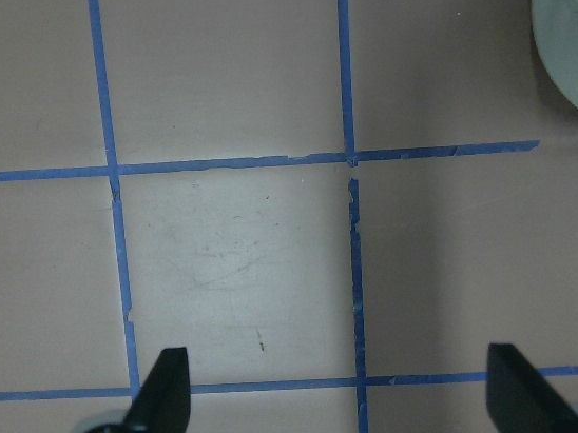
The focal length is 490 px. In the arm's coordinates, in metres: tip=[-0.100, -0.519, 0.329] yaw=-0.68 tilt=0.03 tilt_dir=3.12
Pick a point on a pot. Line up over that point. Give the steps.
Pot: at (577, 54)
Going straight down, the gripper lands at: (315, 198)
Gap right in the picture ≈ 0.216 m
Gap up in the picture ≈ 0.129 m
Picture right, in the arm's axes = (cos(yaw), sin(yaw)) = (cos(-0.68), sin(-0.68)) = (0.778, -0.629)
Picture up, in the arm's axes = (-sin(yaw), cos(yaw)) = (0.629, 0.778)
Move = gap right · picture right + gap up · picture up = 0.216 · (0.778, -0.629) + 0.129 · (0.629, 0.778) = (0.249, -0.036) m
New position = tip + move = (-0.100, -0.519) + (0.249, -0.036) = (0.149, -0.555) m
Distance to move = √(0.249² + (-0.036)²) = 0.252 m
Lined up already (within 0.02 m)? 0.252 ≥ 0.02, so no
